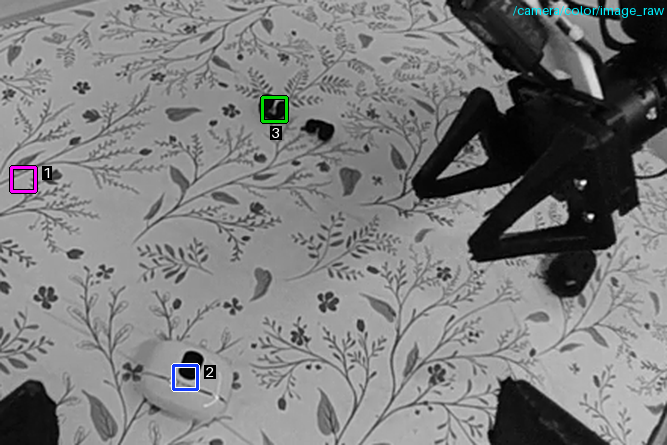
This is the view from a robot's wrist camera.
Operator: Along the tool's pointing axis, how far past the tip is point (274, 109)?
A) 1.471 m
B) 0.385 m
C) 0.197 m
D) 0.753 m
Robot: B) 0.385 m
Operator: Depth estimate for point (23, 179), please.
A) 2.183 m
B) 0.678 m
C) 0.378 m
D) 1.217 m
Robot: C) 0.378 m
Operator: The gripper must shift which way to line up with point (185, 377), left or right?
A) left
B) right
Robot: A) left
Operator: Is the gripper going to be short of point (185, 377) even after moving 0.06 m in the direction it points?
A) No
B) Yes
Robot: B) Yes
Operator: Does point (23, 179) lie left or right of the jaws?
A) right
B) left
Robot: B) left
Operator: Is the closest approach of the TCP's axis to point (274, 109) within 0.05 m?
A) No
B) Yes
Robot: A) No
